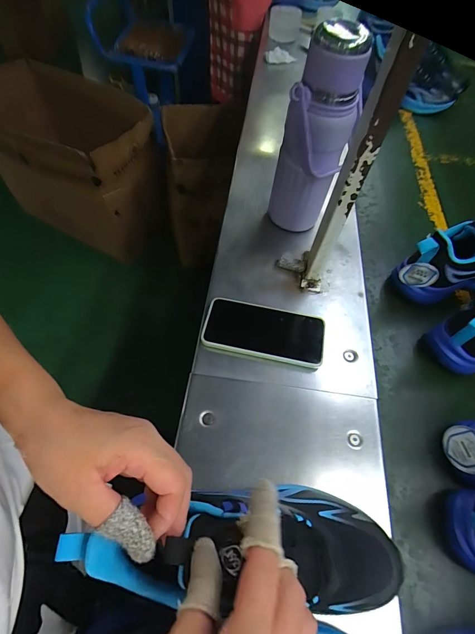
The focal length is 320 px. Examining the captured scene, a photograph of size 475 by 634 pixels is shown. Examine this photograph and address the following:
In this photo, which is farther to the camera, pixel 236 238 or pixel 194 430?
pixel 236 238

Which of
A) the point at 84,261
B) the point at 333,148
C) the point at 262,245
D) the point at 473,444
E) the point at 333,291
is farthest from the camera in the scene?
the point at 84,261

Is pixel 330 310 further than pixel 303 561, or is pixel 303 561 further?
pixel 330 310

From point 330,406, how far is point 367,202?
45.0cm

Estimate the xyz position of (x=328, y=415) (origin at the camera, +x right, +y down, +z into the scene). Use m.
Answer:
(0.112, 0.121, 0.393)

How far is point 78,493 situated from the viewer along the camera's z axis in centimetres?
19.8

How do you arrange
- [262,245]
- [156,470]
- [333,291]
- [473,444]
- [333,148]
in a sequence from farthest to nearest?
[262,245], [333,291], [333,148], [473,444], [156,470]

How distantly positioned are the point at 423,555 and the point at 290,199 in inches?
19.39

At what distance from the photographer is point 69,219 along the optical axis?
1.334 m

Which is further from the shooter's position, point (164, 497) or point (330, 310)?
point (330, 310)

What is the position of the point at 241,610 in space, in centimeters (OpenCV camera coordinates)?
(0.2, 15.1, 16.5)

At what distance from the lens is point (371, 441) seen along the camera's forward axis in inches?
14.94

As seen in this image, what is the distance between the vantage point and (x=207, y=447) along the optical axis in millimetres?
362

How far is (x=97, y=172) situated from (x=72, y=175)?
103mm

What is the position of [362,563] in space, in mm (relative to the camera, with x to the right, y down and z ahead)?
(105, 206, 268)

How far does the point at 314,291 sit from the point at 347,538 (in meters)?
0.317

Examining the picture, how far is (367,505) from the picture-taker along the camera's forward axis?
1.108 feet

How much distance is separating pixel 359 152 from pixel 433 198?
0.441 m

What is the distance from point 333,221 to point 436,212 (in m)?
0.381

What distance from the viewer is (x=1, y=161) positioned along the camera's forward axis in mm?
1226

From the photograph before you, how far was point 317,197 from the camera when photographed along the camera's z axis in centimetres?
49.0

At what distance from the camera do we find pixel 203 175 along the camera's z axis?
1.048 metres

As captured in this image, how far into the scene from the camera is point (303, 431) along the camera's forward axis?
15.05 inches
